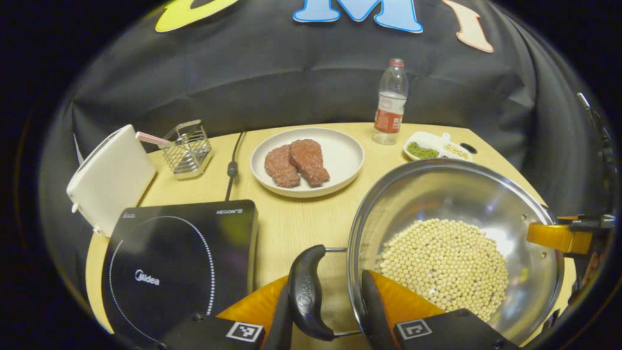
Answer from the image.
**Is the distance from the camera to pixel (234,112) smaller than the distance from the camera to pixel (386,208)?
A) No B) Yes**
A) No

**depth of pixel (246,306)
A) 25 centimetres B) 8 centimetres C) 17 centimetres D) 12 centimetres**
B) 8 centimetres

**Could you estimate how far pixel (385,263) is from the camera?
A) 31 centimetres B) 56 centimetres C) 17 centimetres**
C) 17 centimetres

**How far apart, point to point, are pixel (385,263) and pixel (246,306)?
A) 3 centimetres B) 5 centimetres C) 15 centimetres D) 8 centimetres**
C) 15 centimetres

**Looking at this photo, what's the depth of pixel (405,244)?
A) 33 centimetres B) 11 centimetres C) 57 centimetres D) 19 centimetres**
D) 19 centimetres

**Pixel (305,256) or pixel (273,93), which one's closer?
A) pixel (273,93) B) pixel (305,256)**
B) pixel (305,256)

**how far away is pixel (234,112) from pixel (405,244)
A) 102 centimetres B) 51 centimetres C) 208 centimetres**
B) 51 centimetres

